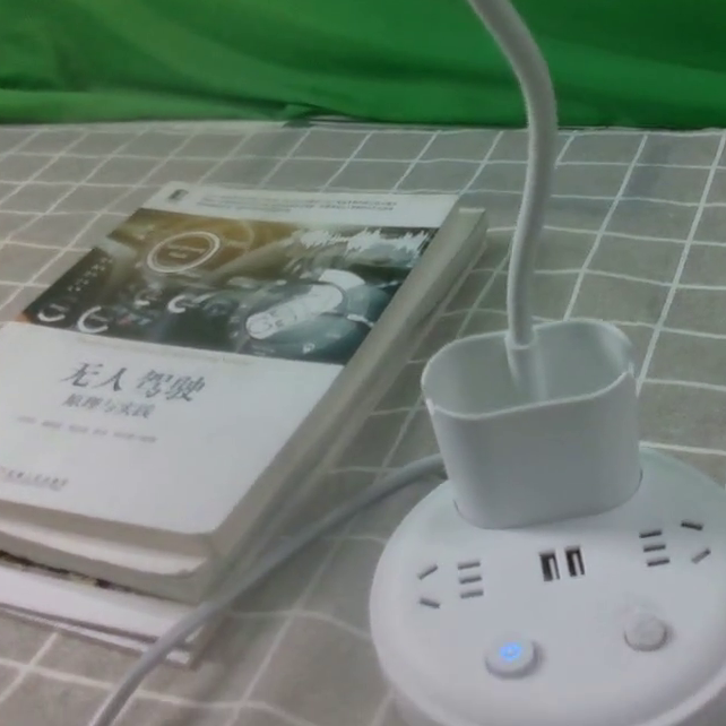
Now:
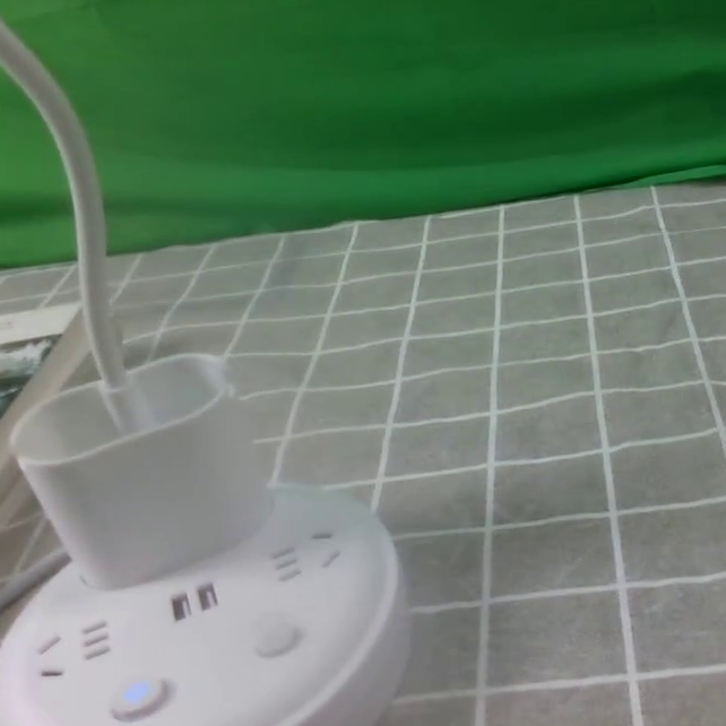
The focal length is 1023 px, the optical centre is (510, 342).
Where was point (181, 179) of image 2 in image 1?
[554, 60]
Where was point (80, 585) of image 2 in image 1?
[454, 512]
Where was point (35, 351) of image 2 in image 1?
[414, 242]
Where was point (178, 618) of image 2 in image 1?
[547, 577]
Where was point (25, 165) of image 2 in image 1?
[407, 24]
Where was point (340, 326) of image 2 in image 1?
[701, 258]
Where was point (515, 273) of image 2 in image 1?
out of view
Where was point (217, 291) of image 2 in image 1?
[576, 189]
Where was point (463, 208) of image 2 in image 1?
out of view
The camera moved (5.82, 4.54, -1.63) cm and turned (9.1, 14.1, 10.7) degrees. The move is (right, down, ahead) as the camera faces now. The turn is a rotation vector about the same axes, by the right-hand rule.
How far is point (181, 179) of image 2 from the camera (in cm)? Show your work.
In image 1: (554, 60)
Lens distortion: small
Without the rotation = (554, 60) rotated by (-9.1, -14.1, -10.7) degrees = (264, 244)
Disparity in x = 264 − 181 = 83 px
Pixels from centre = 264 − 510 = -246 px
Depth = (focal length × move right − pixels from centre × move ahead) ÷ disparity = (1023 × 5.82 − (-246) × (-1.63)) ÷ 83 = (5953.86 − 400.98) ÷ 83 = 5552.88 ÷ 83 = 66.9 cm
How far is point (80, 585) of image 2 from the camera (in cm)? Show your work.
In image 1: (454, 512)
Lens distortion: small
Without the rotation = (454, 512) rotated by (-9.1, -14.1, -10.7) degrees = (238, 729)
Disparity in x = 238 − 80 = 158 px
Pixels from centre = 238 − 510 = -272 px
Depth = (focal length × move right − pixels from centre × move ahead) ÷ disparity = (1023 × 5.82 − (-272) × (-1.63)) ÷ 158 = (5953.86 − 443.36) ÷ 158 = 5510.5 ÷ 158 = 34.9 cm
